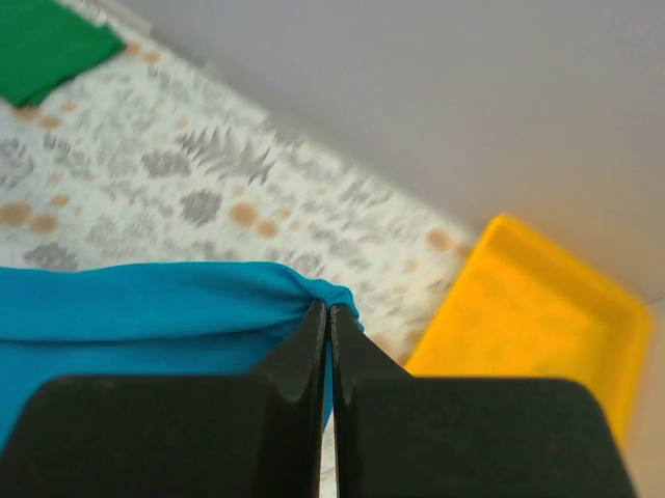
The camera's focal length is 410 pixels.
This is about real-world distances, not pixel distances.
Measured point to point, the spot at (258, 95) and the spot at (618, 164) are 53.5 centimeters apart.
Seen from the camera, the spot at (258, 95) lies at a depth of 69.1 centimeters.
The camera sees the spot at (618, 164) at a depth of 46.3 centimeters.
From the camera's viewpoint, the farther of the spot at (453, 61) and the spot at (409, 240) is the spot at (409, 240).
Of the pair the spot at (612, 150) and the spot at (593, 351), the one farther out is the spot at (593, 351).
